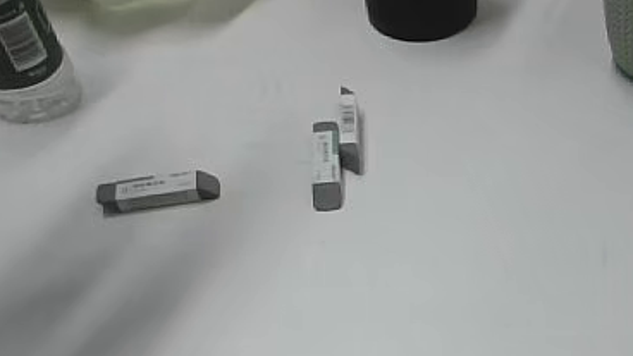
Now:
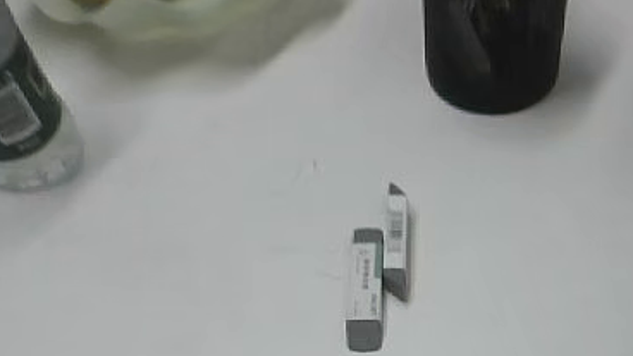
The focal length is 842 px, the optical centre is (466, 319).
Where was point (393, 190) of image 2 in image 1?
[343, 91]
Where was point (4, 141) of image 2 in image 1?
[17, 68]
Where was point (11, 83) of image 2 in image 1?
[23, 12]
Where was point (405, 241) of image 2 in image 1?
[356, 129]
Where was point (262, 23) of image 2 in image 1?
out of view
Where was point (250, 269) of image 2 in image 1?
[227, 161]
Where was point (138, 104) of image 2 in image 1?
[124, 54]
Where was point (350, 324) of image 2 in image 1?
[314, 187]
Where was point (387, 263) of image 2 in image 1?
[343, 141]
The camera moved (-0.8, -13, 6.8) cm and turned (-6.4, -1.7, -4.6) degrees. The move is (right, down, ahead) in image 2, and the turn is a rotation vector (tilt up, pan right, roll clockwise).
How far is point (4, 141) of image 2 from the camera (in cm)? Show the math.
Match in image 1: (17, 68)
Lens distortion: small
Without the rotation = (17, 68) rotated by (6.4, 1.7, 4.6) degrees = (56, -69)
Shift in y = -69 − 141 = -210 px
Pixels from centre = -69 − 319 = -388 px
Depth = (focal length × move down − pixels from centre × move ahead) / shift = (842 × (-13) − (-388) × 6.8) / (-210) = (-10946 − (-2638.4)) / (-210) = -8307.6 / (-210) = 39.6 cm
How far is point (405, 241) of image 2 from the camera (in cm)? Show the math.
Match in image 1: (356, 129)
Lens distortion: small
Without the rotation = (356, 129) rotated by (6.4, 1.7, 4.6) degrees = (398, 20)
Shift in y = 20 − 241 = -221 px
Pixels from centre = 20 − 319 = -299 px
Depth = (focal length × move down − pixels from centre × move ahead) / shift = (842 × (-13) − (-299) × 6.8) / (-221) = (-10946 − (-2033.2)) / (-221) = -8912.8 / (-221) = 40.3 cm
